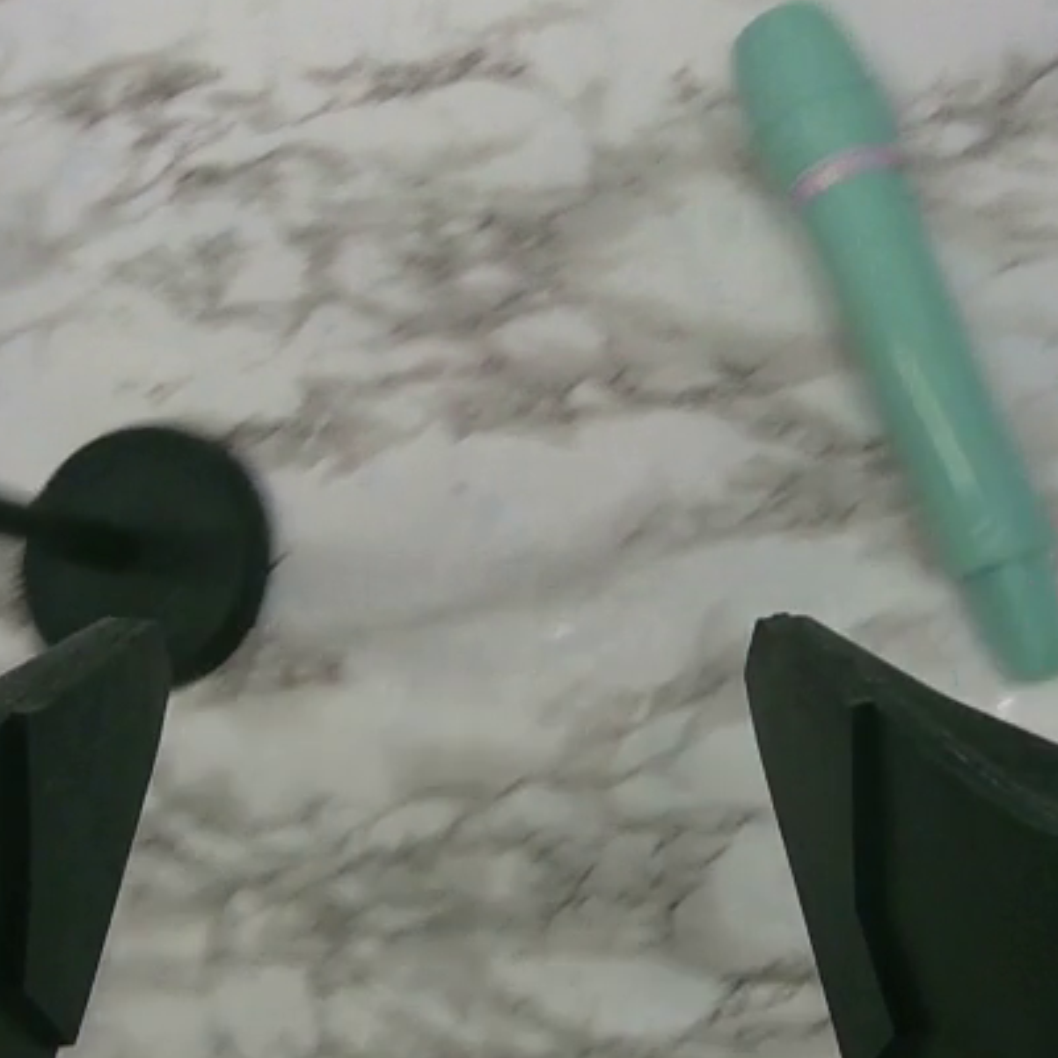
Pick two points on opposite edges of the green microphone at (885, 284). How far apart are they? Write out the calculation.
Real span ~ 23.4 cm
Opposite edges: (775, 8), (1043, 677)
Apparent span = sqrt((1043 - 775)**2 + (677 - 8)**2) = 721 px
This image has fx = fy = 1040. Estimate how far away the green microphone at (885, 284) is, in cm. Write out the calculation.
Distance = focal length * real span / apparent span = 1040 * 23.4 / 721 = 33.8 cm
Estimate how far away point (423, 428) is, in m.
0.40
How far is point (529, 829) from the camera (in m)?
0.35
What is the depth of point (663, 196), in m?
0.39
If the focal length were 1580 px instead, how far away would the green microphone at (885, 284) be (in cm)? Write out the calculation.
Distance = focal length * real span / apparent span = 1580 * 23.4 / 721 = 51.3 cm
